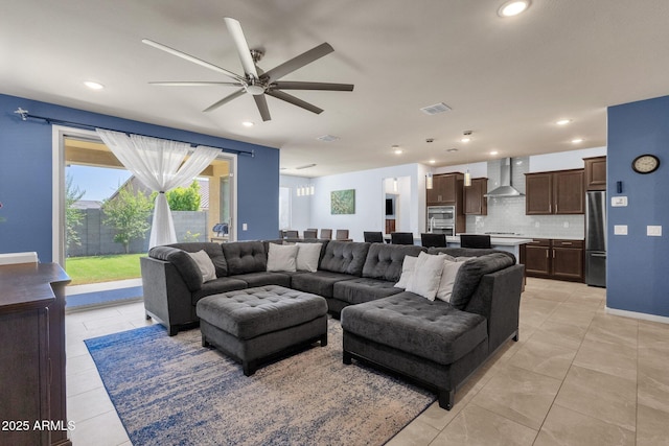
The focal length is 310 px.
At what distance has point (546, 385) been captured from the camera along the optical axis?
225cm

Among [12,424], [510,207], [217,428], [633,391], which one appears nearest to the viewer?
[12,424]

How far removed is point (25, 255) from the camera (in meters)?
2.31

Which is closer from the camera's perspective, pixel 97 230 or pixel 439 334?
pixel 439 334

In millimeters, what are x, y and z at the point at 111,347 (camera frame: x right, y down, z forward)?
(-2111, 1177, 2928)

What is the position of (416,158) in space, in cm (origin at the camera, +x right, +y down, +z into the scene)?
(188, -149, 710)

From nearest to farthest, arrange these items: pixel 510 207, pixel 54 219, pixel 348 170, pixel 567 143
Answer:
pixel 54 219 < pixel 567 143 < pixel 510 207 < pixel 348 170

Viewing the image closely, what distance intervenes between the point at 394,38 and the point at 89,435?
3.28 m

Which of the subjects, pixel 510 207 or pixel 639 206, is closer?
pixel 639 206

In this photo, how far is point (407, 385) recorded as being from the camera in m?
2.25

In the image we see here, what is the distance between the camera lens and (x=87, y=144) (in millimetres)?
4383

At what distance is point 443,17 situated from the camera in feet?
7.04

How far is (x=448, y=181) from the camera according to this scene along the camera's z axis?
7.63 metres

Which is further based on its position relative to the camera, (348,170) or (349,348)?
(348,170)

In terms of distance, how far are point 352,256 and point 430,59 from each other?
2493 mm

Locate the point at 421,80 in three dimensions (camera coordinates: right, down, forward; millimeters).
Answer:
(889, -1448, 3152)

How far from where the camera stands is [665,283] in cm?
364

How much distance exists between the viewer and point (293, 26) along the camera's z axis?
2.26 meters

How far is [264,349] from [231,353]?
0.97 ft

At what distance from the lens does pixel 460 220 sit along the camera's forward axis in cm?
769

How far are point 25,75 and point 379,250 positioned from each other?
4124 mm

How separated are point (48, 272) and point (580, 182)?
783cm

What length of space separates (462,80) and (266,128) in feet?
9.59
